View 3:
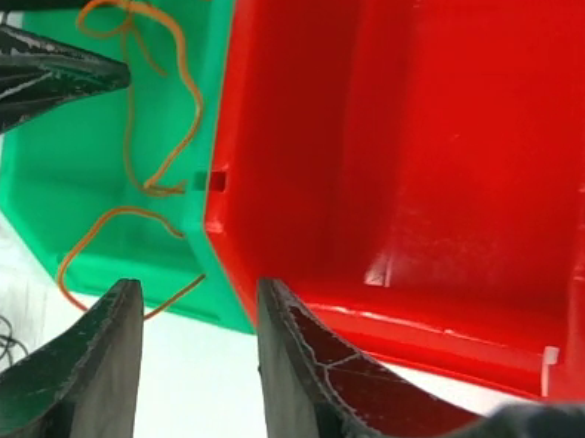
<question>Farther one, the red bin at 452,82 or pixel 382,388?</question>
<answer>The red bin at 452,82, I'd say.</answer>
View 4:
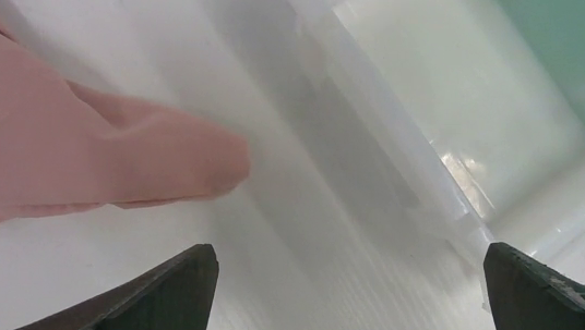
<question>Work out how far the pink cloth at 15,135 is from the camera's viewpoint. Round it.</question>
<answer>0.20 meters, roughly.</answer>
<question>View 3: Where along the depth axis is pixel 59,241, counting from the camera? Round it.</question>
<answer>It's roughly 0.30 meters from the lens.</answer>
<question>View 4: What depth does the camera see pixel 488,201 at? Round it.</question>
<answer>It's roughly 0.24 meters from the lens.</answer>
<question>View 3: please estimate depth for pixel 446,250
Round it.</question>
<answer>About 0.26 meters from the camera.</answer>
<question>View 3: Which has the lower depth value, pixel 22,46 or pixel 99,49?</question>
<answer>The closer one is pixel 22,46.</answer>
